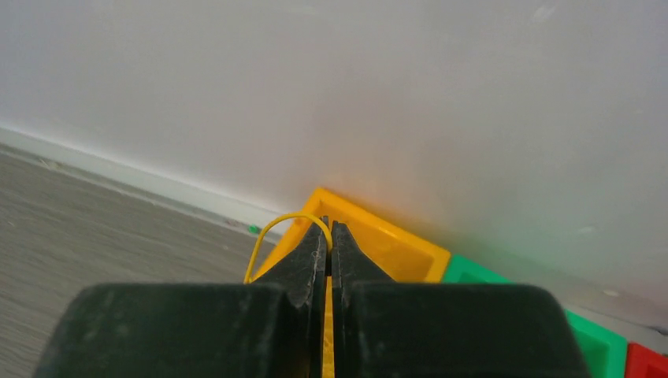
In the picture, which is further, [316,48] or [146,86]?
[146,86]

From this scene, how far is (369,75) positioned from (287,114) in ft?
0.23

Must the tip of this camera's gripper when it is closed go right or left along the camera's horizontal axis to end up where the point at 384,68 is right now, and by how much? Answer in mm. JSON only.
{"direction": "right", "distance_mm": 27}

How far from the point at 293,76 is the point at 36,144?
429mm

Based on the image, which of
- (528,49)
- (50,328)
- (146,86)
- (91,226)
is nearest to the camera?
(528,49)

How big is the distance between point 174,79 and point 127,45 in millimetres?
33

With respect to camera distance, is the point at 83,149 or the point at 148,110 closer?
the point at 148,110

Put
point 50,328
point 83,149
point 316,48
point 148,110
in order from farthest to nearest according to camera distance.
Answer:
point 83,149
point 50,328
point 148,110
point 316,48

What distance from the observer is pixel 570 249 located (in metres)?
0.24

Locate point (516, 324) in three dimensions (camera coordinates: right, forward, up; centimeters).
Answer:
(1.7, 3.2, -1.3)

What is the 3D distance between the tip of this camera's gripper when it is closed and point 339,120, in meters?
0.09

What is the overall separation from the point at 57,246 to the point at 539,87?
448 mm

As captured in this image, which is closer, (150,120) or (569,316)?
(569,316)

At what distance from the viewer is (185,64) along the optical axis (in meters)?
0.21

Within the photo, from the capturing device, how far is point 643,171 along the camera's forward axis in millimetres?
164

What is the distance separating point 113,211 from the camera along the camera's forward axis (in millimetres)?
375

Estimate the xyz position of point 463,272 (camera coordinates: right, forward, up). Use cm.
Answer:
(9.4, 24.9, -6.0)

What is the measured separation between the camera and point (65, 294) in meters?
0.33

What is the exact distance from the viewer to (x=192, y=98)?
0.799 ft

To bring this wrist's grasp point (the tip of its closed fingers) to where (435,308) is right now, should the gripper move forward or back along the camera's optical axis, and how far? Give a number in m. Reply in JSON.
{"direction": "back", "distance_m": 0.116}

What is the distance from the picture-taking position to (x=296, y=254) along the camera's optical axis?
0.10 meters

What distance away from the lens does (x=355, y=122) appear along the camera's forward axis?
0.21m

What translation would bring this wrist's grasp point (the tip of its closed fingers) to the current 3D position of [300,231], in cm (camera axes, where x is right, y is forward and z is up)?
(-2.5, 12.1, -1.6)

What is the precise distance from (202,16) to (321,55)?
6.7cm

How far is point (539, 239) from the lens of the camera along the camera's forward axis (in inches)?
9.61

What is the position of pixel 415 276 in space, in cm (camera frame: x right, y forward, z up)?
(6.7, 28.5, -7.2)

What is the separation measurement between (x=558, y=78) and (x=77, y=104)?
38.0 cm
